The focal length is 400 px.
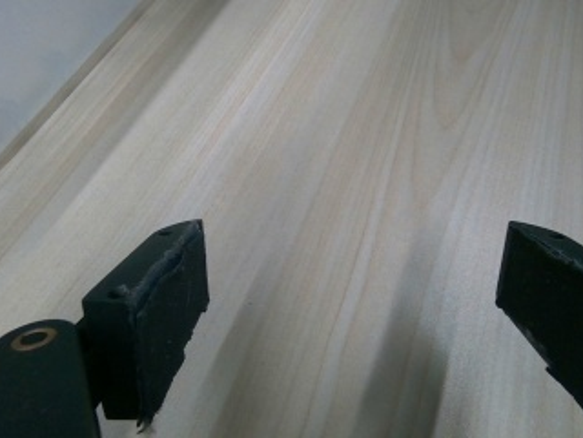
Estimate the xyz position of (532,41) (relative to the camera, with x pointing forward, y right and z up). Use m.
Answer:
(0.184, 0.118, 0.087)

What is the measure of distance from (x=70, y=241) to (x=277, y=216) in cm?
6.8

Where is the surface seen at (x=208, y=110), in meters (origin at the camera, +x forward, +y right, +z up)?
(0.160, -0.033, 0.043)

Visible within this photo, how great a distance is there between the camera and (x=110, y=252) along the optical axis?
0.434ft

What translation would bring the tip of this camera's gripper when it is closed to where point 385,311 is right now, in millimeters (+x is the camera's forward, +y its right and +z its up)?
(12, 12, -22)

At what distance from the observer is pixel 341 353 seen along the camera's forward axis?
0.389 ft

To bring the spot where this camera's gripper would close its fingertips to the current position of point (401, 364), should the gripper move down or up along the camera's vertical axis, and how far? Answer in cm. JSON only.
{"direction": "down", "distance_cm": 3.6}

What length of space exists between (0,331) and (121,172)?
0.198 feet

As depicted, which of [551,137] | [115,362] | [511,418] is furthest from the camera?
[551,137]

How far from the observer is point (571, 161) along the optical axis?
0.152 metres

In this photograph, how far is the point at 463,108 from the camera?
0.164 metres

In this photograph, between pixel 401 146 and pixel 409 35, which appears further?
pixel 409 35

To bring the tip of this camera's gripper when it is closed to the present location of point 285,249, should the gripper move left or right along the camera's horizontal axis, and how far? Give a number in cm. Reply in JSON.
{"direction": "left", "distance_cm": 1.9}

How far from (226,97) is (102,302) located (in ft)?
0.388

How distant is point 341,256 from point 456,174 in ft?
0.189

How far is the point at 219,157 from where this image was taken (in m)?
0.150

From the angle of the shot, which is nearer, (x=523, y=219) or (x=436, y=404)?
(x=436, y=404)

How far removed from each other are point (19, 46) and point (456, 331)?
0.542 ft

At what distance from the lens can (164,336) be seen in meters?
0.073

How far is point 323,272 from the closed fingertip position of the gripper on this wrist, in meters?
0.021

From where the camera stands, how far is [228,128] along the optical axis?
15.6cm

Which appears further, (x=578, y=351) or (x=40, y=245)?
(x=40, y=245)

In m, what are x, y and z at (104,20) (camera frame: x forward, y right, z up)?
(0.166, -0.076, 0.081)

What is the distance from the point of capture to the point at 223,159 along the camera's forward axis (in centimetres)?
15.0

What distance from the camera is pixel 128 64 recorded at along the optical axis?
17.1cm

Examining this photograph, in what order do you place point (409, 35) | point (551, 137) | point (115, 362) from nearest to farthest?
1. point (115, 362)
2. point (551, 137)
3. point (409, 35)

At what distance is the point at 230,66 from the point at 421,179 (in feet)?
0.308
